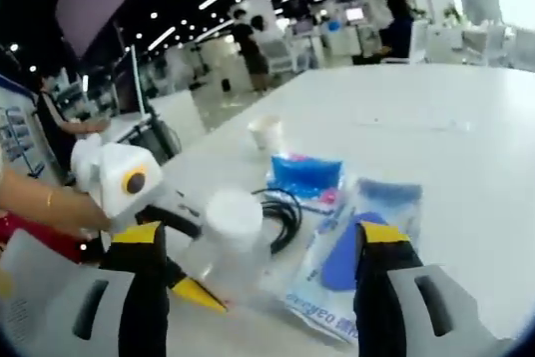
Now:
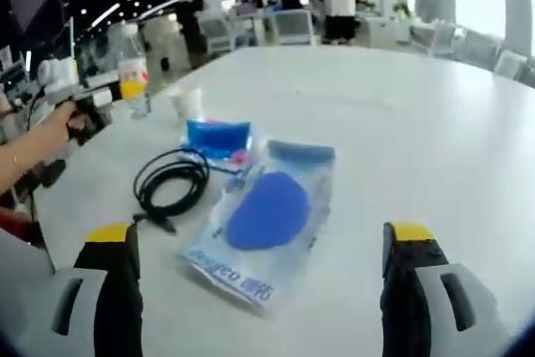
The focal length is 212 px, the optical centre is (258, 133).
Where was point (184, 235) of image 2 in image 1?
[278, 278]
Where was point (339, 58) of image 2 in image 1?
[405, 77]
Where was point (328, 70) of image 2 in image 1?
[400, 93]
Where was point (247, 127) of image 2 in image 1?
[337, 167]
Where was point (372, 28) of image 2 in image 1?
[427, 38]
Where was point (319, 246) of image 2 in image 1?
hidden
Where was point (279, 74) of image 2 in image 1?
[353, 100]
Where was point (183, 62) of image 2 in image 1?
[244, 83]
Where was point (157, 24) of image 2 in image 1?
[213, 46]
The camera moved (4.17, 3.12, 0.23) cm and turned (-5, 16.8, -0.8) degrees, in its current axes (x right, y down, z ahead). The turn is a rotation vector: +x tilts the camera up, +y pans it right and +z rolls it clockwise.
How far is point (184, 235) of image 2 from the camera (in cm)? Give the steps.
Match in image 1: (278, 278)
Lens distortion: too large to triangulate
Estimated depth ≈ 21.4 cm
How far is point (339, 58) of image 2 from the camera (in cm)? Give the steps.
Match in image 1: (405, 77)
Lens distortion: too large to triangulate
Estimated depth ≈ 71.7 cm
